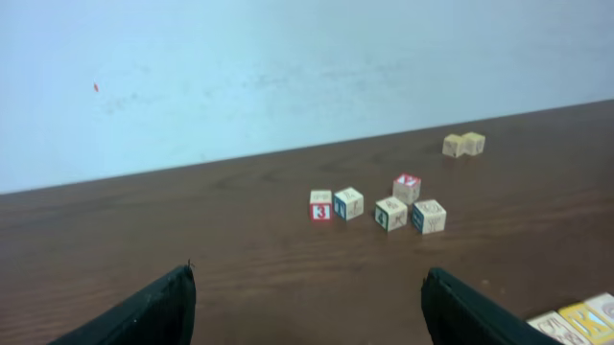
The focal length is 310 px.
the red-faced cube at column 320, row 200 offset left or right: 16 millimetres right
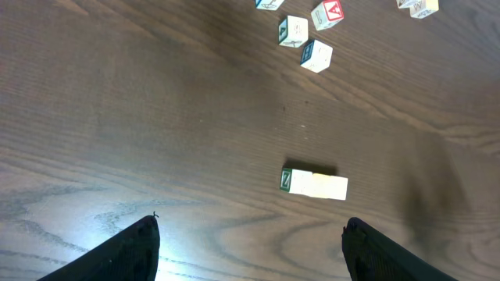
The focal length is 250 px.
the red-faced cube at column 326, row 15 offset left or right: 106 millimetres right
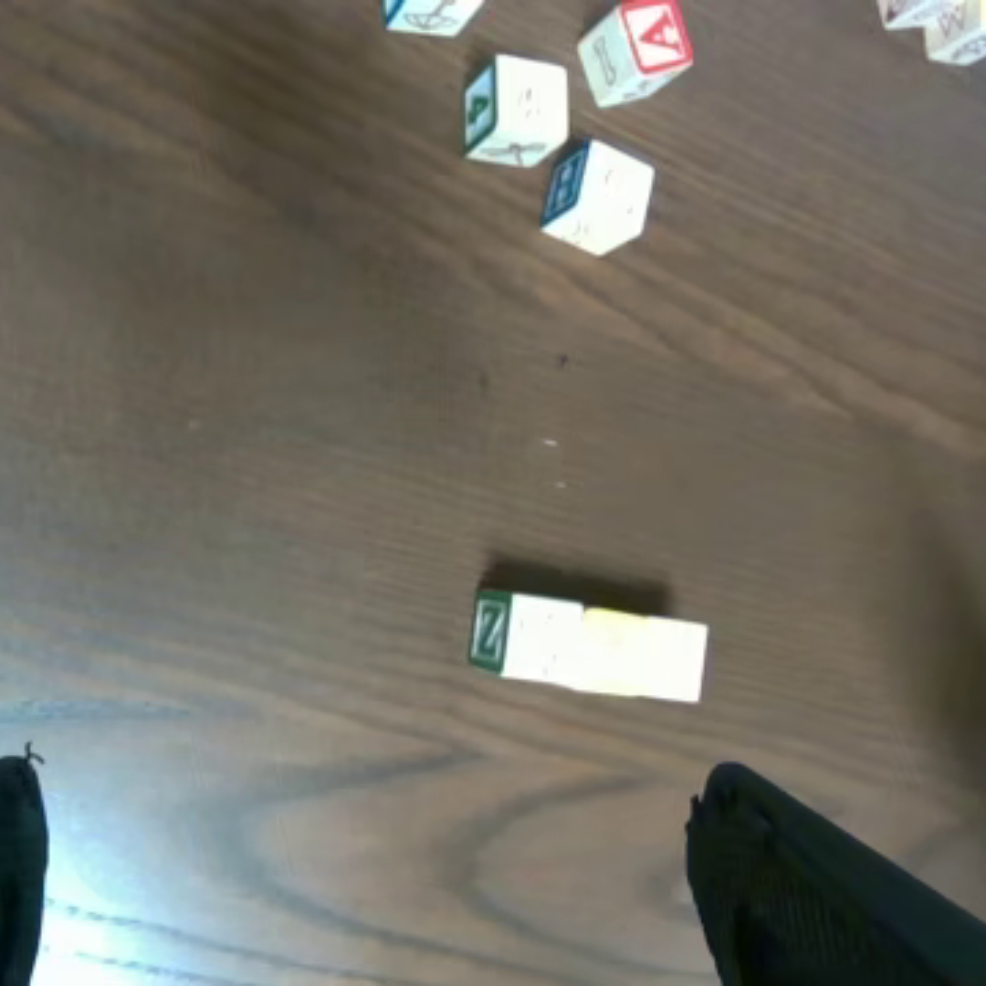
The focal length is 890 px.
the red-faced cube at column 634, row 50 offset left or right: 106 millimetres right
